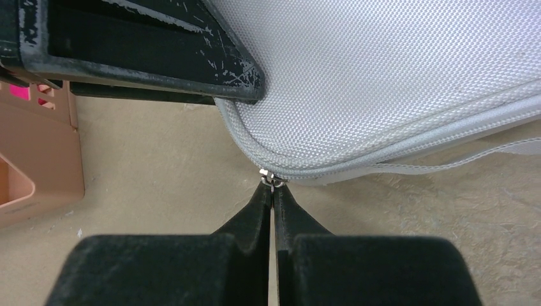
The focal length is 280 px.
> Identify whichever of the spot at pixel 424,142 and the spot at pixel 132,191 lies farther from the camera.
spot at pixel 132,191
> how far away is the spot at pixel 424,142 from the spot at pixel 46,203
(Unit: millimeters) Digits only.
277
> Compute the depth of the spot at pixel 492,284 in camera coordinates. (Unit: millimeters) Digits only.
166
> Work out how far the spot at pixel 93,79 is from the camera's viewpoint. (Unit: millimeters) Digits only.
81
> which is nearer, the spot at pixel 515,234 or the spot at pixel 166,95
spot at pixel 166,95
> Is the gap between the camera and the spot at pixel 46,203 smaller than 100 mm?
no
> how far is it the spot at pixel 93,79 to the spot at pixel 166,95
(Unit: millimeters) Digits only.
63
